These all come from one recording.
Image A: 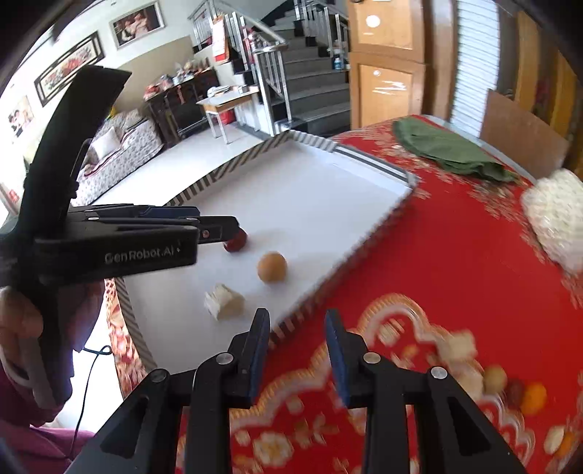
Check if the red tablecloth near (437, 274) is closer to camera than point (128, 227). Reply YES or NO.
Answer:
NO
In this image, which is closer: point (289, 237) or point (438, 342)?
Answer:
point (438, 342)
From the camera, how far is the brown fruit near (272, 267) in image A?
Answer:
about 19.1 cm
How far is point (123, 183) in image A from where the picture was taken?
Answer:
about 219.9 cm
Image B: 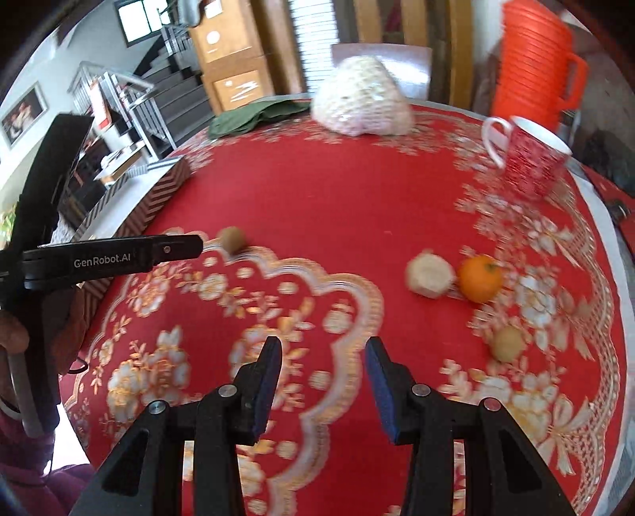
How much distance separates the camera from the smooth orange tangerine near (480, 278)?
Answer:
about 14.2 cm
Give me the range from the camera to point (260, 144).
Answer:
about 34.6 cm
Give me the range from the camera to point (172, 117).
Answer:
about 185.6 cm
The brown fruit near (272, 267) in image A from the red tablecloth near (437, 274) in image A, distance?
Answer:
about 16.1 cm
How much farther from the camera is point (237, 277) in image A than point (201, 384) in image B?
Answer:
5.8 cm
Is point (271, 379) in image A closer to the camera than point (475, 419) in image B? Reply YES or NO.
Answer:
NO
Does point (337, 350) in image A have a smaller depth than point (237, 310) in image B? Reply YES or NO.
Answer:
YES
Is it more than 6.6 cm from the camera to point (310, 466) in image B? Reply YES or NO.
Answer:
YES
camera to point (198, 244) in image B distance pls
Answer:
about 17.2 cm
